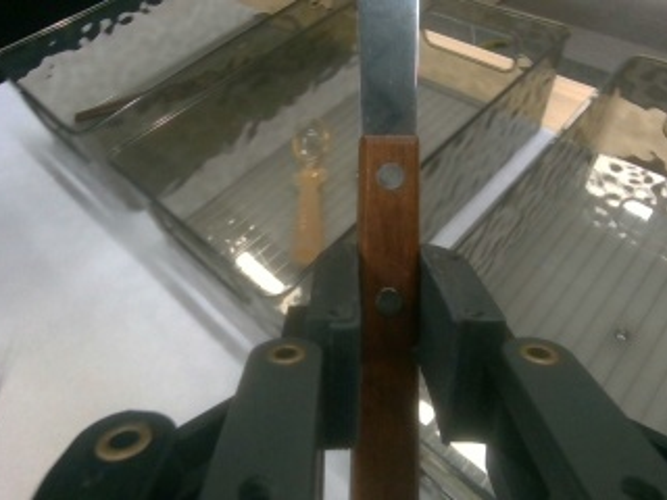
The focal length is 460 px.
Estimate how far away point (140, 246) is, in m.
0.319
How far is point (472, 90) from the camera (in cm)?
37.3
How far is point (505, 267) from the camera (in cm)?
27.6
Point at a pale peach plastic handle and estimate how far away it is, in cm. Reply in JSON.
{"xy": [309, 178], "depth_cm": 32.4}
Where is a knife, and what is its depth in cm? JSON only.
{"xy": [386, 448], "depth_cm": 8.6}
